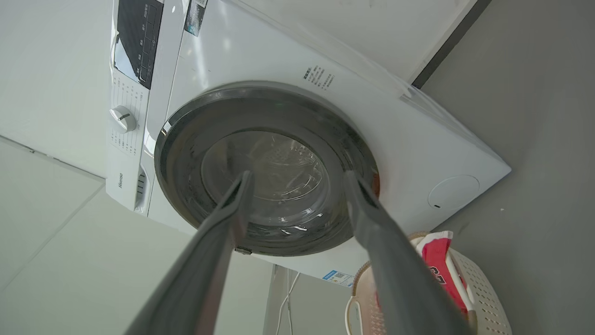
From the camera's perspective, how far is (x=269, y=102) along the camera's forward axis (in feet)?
1.216

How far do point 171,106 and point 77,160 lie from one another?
130.4 cm

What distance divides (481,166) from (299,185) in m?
0.401

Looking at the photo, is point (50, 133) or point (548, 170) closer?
point (548, 170)

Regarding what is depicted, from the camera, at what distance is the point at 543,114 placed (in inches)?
19.31

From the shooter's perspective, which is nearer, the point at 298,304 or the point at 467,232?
the point at 467,232

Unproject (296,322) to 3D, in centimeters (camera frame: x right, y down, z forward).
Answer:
(0.7, 77.1, 111.9)

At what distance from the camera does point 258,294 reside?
1349 mm

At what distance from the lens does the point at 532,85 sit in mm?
537

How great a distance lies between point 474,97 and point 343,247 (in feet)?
1.988

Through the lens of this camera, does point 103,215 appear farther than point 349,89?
Yes

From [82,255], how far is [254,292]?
0.867 meters

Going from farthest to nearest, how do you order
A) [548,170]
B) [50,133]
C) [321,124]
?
[50,133], [548,170], [321,124]

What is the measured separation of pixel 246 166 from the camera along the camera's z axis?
1.783ft

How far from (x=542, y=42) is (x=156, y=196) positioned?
3.500 ft

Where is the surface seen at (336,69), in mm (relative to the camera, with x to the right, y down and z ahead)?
(66, -156, 374)

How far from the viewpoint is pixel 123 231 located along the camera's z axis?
1.172 metres

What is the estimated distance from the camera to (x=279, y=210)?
0.638 metres

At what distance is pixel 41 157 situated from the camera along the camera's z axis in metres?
1.245

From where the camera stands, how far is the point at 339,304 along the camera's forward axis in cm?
88.1

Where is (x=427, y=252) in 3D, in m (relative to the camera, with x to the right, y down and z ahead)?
(0.252, 0.167, 0.432)

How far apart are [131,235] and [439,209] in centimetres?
137.6

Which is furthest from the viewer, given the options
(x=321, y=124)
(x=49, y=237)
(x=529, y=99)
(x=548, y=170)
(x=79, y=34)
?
(x=49, y=237)
